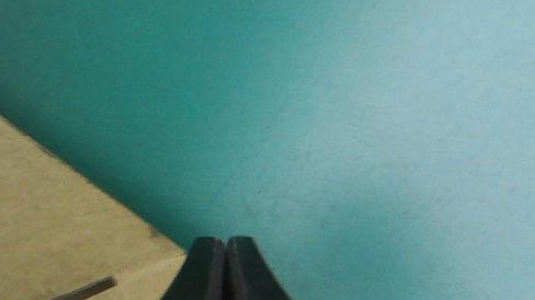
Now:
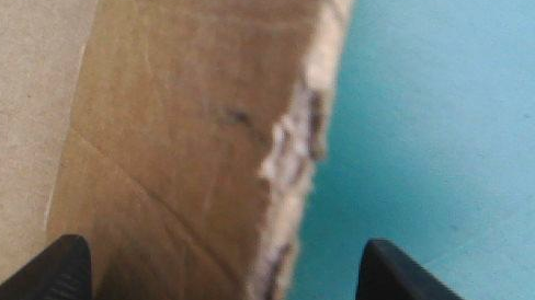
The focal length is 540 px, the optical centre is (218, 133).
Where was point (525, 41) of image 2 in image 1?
[432, 98]
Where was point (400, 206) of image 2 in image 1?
[369, 204]
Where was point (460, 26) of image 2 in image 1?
[394, 92]
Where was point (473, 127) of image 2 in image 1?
[408, 151]
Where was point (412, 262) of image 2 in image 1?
on the gripper
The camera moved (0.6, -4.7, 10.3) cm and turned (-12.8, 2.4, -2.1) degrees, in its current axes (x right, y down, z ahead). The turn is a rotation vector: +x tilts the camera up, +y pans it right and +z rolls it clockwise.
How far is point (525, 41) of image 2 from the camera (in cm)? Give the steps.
Match in image 1: (432, 98)
Lens distortion: small
Corrected for the turn = (432, 98) rotated by (12.8, -2.4, 2.1) degrees = (417, -18)
Shift in x = 417 − 525 = -108 px
Pixels from centre = 417 − 218 = 199 px
Depth = (focal length × move right − pixels from centre × move ahead) / shift = (540 × 0.6 − 199 × 10.3) / (-108) = (324 − 2049.7) / (-108) = -1725.7 / (-108) = 16.0 cm
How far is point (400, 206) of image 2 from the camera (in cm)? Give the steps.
Match in image 1: (369, 204)
Lens distortion: small
Corrected for the turn = (369, 204) rotated by (12.8, -2.4, 2.1) degrees = (344, 88)
Shift in y = 88 − 206 = -118 px
Pixels from centre = 88 − 133 = -45 px
Depth = (focal length × move down − pixels from centre × move ahead) / shift = (540 × (-4.7) − (-45) × 10.3) / (-118) = (-2538 − (-463.5)) / (-118) = -2074.5 / (-118) = 17.6 cm
